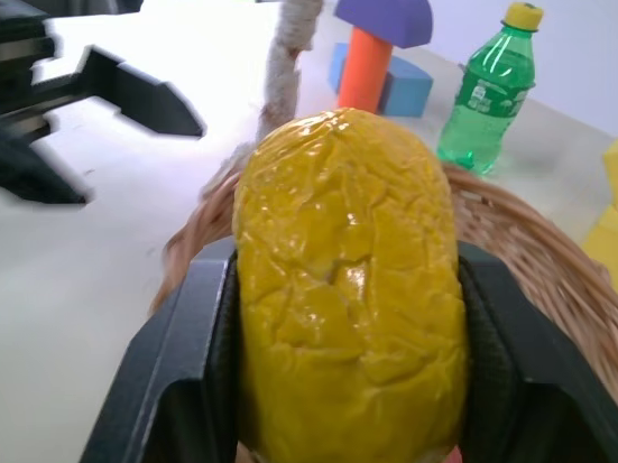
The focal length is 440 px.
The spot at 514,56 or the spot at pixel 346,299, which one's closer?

the spot at pixel 346,299

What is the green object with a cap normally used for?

Holding a drink

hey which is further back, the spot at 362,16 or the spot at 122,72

the spot at 362,16

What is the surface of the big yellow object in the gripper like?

It is shiny and covered in wrinkles and creases.

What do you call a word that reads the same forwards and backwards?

It is called a palindrome.

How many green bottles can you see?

There is one green bottle.

